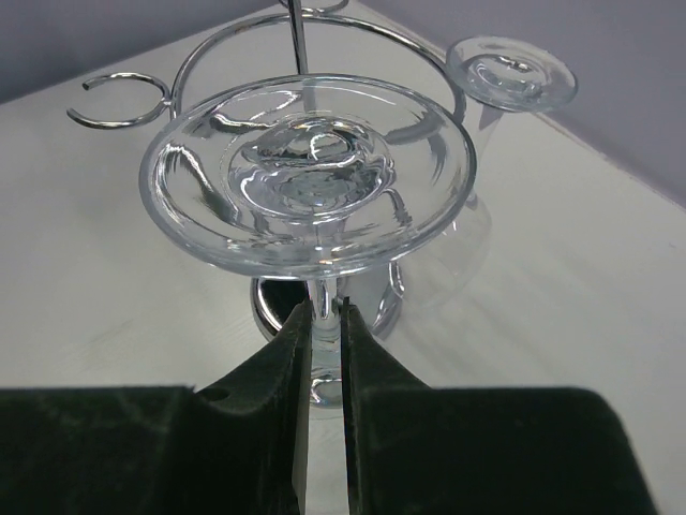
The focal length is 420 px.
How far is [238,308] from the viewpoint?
40.6cm

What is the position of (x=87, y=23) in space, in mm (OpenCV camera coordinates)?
(-391, -357, 628)

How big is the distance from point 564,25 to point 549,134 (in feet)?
0.41

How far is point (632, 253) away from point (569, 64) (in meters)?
0.24

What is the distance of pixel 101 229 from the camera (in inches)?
18.13

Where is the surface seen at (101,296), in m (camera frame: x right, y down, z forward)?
(-0.243, 0.037, 0.414)

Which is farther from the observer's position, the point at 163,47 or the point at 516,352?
the point at 163,47

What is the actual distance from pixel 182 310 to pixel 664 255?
19.53 inches

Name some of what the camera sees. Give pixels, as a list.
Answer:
- wine glass (311,172)

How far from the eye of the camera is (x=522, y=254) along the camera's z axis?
0.44m

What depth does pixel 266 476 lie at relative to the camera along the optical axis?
6.2 cm

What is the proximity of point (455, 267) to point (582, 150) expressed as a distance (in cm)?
25.6

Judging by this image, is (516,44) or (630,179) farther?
(630,179)

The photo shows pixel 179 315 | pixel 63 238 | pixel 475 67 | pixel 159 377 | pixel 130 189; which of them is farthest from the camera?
pixel 130 189

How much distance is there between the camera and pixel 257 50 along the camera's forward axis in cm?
65.7

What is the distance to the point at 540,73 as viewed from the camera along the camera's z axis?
8.75 inches

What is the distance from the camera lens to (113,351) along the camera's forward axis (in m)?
0.38

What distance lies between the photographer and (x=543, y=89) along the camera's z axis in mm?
215
